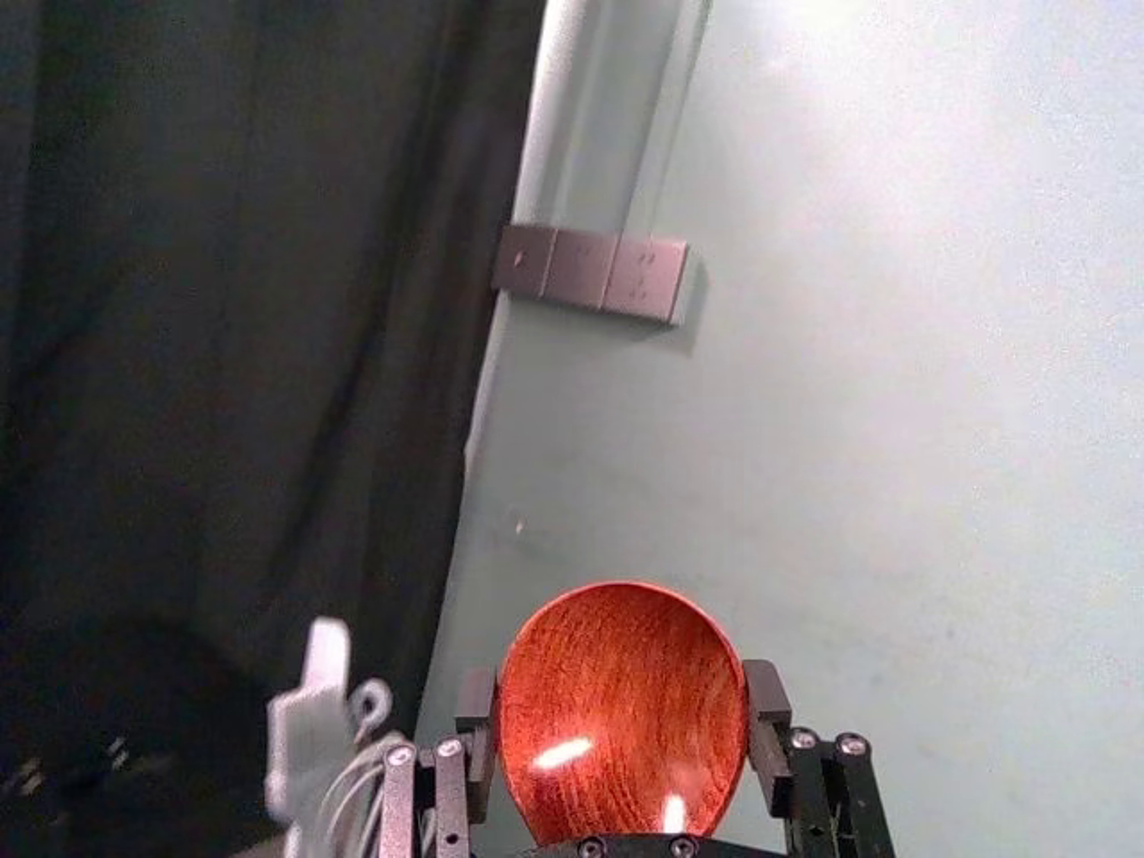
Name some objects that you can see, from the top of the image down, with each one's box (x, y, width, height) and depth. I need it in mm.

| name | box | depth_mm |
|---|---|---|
| black curtain | [0, 0, 543, 729] | 740 |
| wall socket panel | [493, 225, 201, 100] | 779 |

